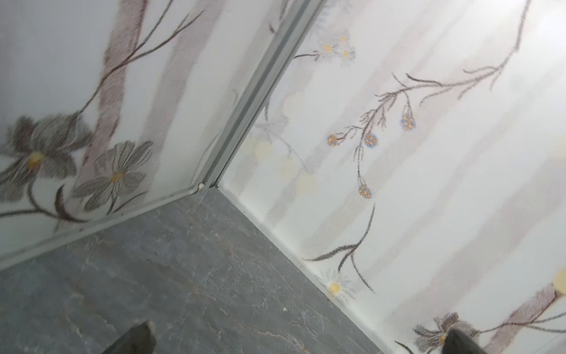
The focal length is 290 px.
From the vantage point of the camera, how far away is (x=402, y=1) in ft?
1.376

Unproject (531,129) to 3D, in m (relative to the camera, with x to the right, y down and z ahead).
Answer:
(0.353, -0.063, 0.394)

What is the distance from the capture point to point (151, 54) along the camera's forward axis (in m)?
0.312

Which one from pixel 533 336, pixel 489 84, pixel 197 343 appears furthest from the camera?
pixel 533 336

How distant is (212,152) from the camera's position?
0.549 meters

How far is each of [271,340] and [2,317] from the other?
0.873ft

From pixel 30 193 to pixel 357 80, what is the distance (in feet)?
1.445

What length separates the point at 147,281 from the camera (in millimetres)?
342

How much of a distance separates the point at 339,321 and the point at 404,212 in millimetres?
201

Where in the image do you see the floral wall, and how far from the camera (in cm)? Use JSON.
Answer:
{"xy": [501, 143], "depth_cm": 41.0}

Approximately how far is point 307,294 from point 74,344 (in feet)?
1.042

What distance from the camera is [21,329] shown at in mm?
251

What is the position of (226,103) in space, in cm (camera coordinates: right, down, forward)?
(-9.2, -11.5, 48.7)

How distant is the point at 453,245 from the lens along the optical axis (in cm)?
46.1

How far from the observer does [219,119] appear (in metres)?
0.506

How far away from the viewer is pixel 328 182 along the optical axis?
0.517 metres

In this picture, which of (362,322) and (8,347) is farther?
(362,322)

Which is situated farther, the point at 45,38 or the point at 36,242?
the point at 36,242
